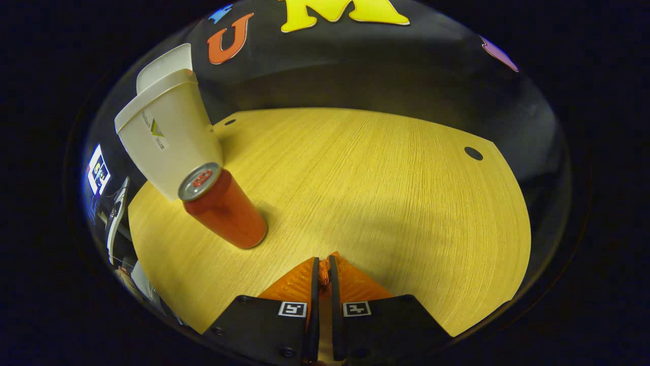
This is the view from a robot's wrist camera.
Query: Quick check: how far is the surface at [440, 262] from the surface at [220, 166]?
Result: 0.262 m.
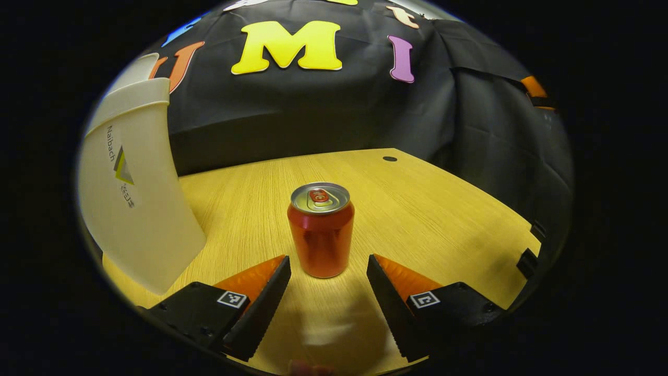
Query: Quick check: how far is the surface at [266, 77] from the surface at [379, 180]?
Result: 0.474 m.
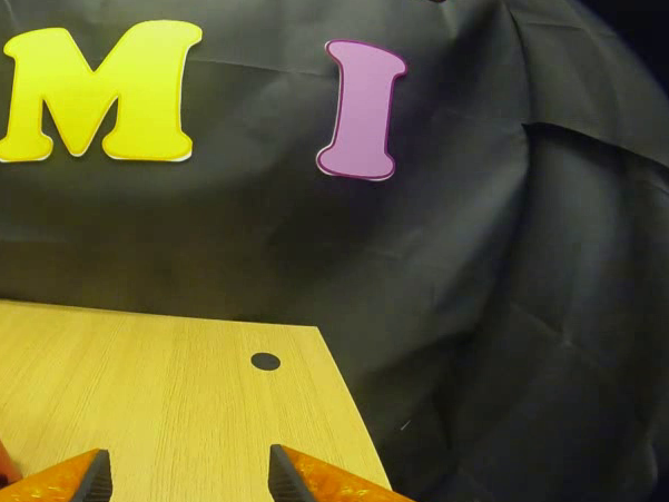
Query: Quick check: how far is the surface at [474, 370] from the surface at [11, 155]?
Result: 1.087 m.
